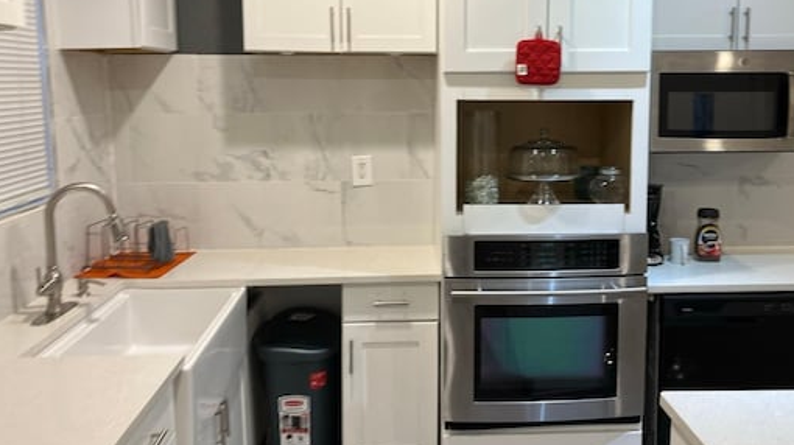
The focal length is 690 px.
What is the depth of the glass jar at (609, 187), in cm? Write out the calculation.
Edge pixels: (607, 166), (607, 203)
Physical size ≈ 14.0 cm
Size in pixels = 203 − 166 = 37 px
Depth = focal length × physical size / size in pixels = 690 × 14.0 / 37 = 261.1 cm
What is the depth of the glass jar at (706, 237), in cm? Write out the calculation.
Edge pixels: (709, 207), (707, 261)
Physical size ≈ 21.9 cm
Size in pixels = √((709 − 707)² + (261 − 207)²) = 54 px
Depth = focal length × physical size / size in pixels = 690 × 21.9 / 54 = 279.8 cm
